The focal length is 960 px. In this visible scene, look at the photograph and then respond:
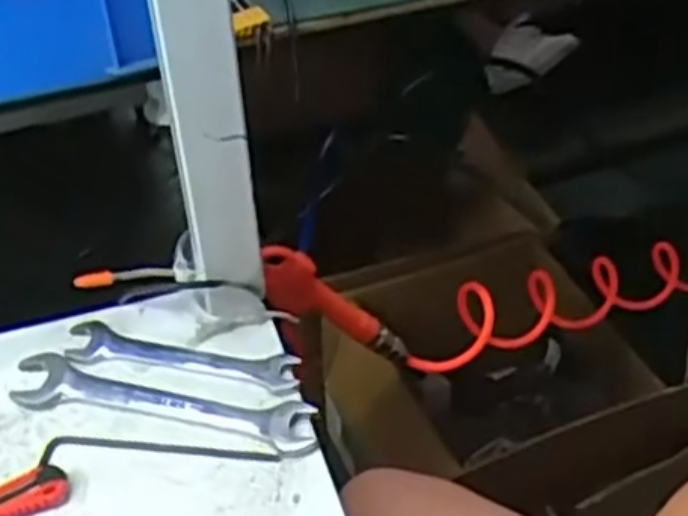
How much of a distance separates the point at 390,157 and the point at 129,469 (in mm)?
771

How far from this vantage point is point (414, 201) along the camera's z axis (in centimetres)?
133.6

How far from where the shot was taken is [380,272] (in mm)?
1163

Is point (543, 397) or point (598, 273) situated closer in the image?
point (598, 273)

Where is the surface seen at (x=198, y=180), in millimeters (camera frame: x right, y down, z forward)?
(-89, -48, 592)

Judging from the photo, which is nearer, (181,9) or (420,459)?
(181,9)

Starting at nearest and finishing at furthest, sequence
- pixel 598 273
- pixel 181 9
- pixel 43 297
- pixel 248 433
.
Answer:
pixel 181 9, pixel 248 433, pixel 598 273, pixel 43 297

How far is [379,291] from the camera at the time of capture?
1179 millimetres

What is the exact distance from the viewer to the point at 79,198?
1157 mm

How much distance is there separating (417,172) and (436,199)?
6.1 cm

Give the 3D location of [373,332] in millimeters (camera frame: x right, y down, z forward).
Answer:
(24, 61, 776)

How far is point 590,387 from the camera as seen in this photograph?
4.018ft

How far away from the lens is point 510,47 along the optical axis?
6.251 ft

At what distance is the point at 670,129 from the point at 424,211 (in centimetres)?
78.7

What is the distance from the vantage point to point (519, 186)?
3.993ft

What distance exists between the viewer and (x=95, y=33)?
1.996ft

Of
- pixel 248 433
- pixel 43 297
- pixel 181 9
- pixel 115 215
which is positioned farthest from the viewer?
pixel 43 297

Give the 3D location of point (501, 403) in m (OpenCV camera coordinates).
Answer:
(0.209, 0.193, 1.262)

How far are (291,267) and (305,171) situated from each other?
58.4 centimetres

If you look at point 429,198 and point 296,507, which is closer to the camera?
point 296,507

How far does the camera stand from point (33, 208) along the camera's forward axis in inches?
47.69

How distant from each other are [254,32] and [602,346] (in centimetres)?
67.1

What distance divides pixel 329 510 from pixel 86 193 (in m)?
0.706
